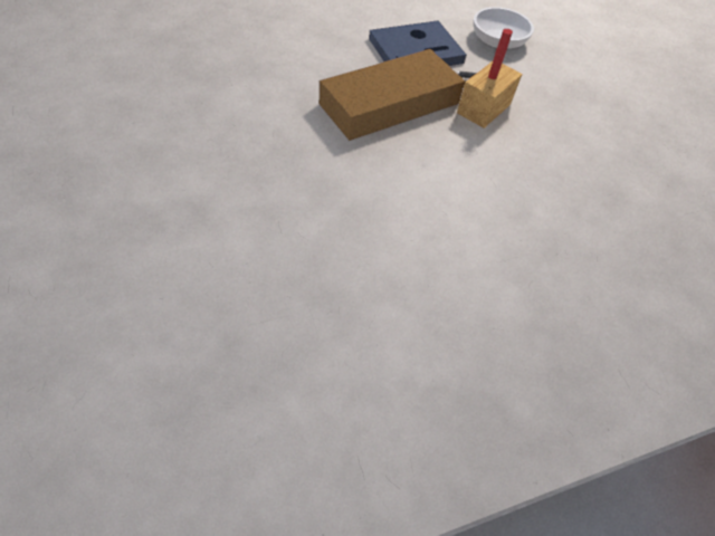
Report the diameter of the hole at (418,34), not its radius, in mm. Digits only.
26

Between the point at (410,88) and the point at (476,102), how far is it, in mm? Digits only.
90

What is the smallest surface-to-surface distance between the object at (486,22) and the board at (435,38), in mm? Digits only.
39

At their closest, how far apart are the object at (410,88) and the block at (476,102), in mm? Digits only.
8

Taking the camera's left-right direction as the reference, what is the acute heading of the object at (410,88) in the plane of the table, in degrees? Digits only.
31

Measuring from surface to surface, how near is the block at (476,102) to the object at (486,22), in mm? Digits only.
93

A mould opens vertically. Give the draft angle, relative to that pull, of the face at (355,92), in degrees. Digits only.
90

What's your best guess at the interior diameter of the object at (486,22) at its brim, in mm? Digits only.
87

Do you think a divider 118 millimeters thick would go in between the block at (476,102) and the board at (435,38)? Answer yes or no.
no

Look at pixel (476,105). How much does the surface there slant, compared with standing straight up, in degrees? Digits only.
0

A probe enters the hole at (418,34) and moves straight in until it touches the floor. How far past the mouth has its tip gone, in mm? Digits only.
12

